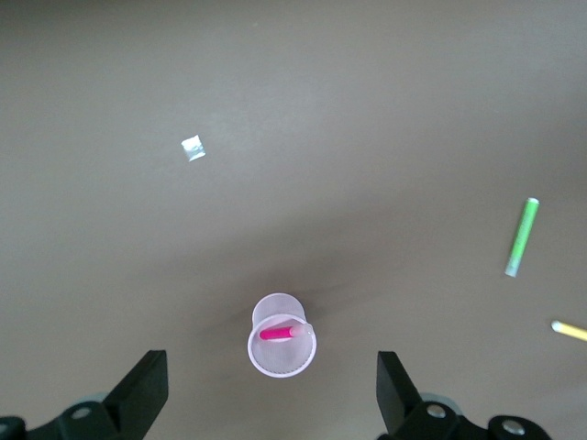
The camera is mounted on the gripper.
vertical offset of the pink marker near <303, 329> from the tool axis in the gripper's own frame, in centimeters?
Down by 10.1 cm
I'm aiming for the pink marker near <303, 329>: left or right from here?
Right
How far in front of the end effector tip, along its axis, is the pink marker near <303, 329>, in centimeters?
29.0 cm
